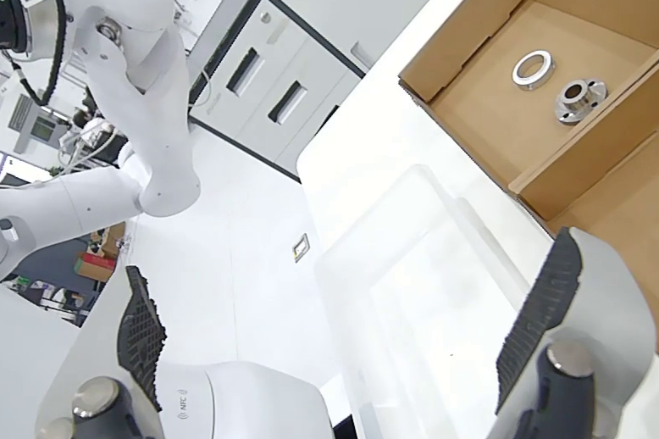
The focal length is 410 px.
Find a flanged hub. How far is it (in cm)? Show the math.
Location: (576, 99)
Edges: (557, 117), (598, 80)
Size in the image = sqrt((598 - 557)^2 + (117 - 80)^2) = 55 px
Physical size: about 5.7 cm
Distance from the camera = focal length * physical size / size in the image = 410 * 5.7 / 55 = 42.5 cm
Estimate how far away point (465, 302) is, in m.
0.460
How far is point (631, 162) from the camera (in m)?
0.378
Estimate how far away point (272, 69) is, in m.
1.050
